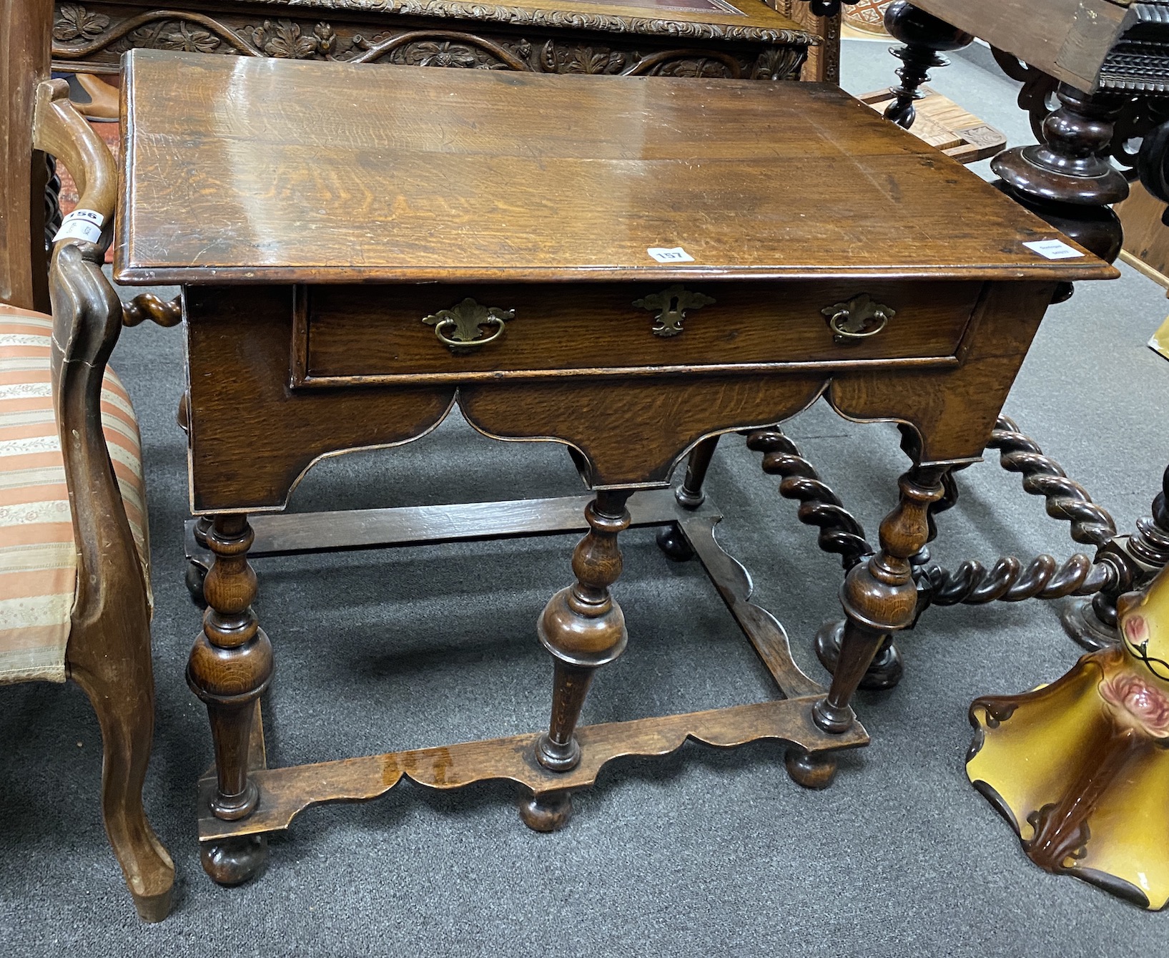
physical length of the table top at x=535, y=184: 2.9 ft
the bun foot at x=876, y=669 or the drawer front at x=616, y=328 larger: the drawer front
width across the oak side table at x=563, y=345: 2.7 ft
the bun foot at x=876, y=669 vs the drawer front at x=616, y=328 nearer: the drawer front
lens-to-table top at x=535, y=184 distance: 4.7 ft
